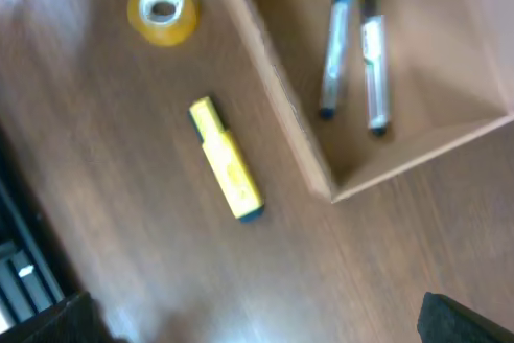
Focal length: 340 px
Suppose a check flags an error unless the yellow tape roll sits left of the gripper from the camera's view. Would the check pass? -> Yes.
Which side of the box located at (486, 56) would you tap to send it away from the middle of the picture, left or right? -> Left.
